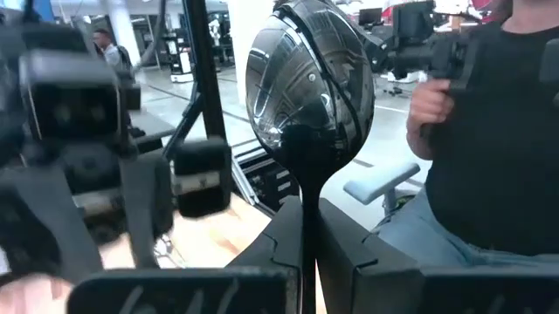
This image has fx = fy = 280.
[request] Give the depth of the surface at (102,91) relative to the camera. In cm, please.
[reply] 17 centimeters
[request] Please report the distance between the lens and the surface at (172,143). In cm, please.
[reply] 58 centimeters
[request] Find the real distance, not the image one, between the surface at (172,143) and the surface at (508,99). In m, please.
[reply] 0.67 meters
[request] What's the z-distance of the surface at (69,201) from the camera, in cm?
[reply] 14 centimeters
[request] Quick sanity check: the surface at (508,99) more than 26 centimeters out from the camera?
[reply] yes
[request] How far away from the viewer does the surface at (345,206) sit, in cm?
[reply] 199 centimeters
